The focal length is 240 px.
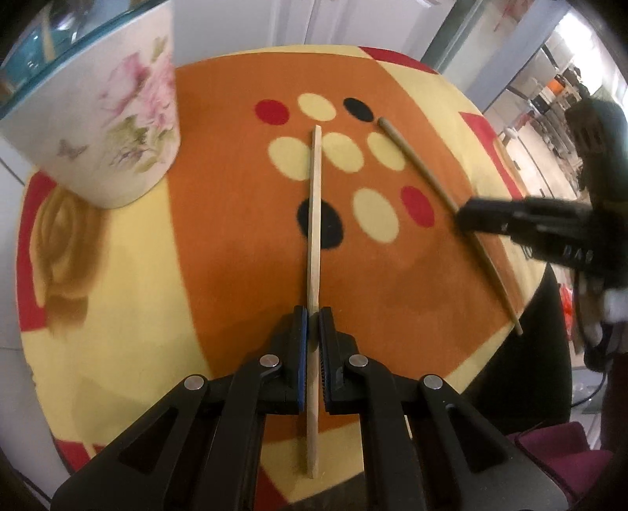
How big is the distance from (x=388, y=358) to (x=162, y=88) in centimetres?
19.8

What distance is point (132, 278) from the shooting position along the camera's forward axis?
0.376ft

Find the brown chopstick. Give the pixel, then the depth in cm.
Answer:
(415, 161), 18.2 cm

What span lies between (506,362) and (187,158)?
302 mm

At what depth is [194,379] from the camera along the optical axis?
65 millimetres

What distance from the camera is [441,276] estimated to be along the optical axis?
0.154 metres

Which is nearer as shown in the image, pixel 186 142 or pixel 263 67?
pixel 186 142

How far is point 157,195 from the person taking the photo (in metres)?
0.132

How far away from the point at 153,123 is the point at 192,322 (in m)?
0.111

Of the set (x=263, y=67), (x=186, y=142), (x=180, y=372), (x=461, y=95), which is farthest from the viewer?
(x=461, y=95)

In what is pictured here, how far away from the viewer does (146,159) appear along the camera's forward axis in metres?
0.109

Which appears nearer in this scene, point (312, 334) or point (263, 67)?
point (312, 334)

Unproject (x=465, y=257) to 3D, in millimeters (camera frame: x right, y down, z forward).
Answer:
(124, 0, 165)

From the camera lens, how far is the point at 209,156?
14.7cm

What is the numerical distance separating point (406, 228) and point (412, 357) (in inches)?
3.44

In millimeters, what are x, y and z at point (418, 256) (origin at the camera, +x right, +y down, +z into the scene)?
(74, -1, 155)

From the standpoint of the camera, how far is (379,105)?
7.85 inches

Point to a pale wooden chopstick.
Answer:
(314,219)

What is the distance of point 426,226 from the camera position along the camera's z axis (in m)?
0.164
